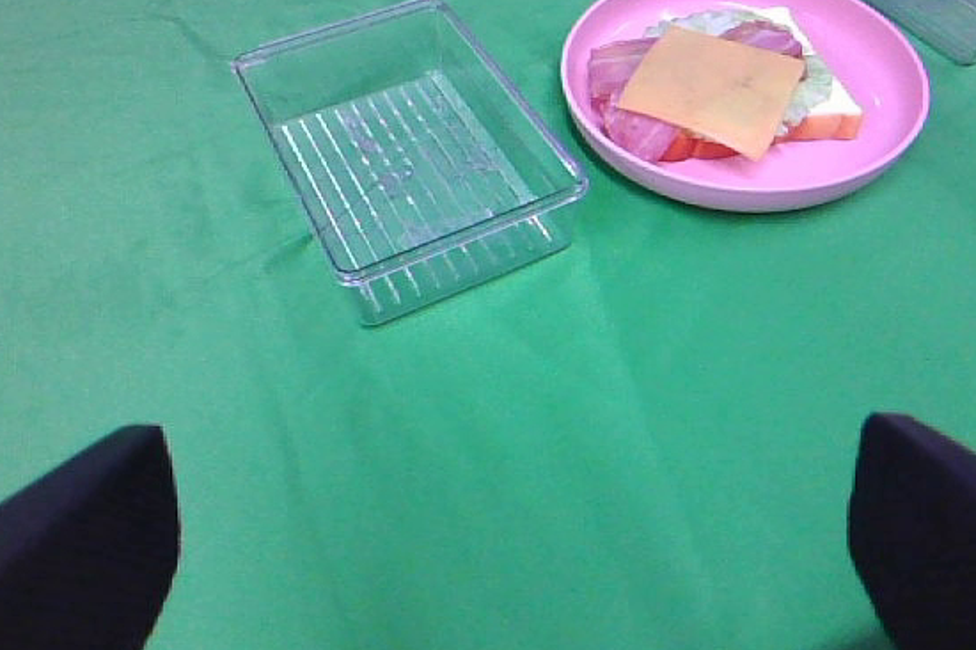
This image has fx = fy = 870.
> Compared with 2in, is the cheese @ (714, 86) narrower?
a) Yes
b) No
b
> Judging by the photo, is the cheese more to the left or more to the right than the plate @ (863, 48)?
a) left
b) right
a
